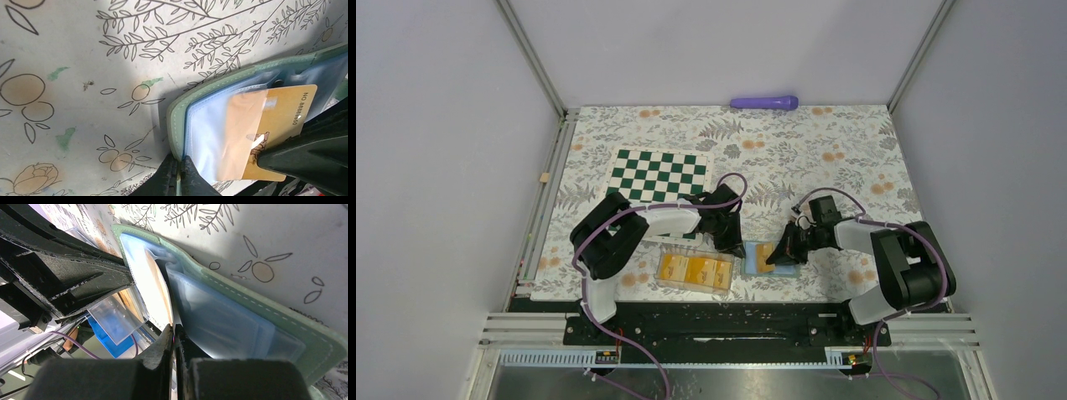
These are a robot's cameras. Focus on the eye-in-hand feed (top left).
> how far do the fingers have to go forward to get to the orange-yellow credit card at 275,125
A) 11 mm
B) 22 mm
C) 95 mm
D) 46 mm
B
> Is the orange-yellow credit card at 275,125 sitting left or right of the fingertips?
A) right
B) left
A
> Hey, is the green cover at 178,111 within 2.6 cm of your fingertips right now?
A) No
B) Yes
A
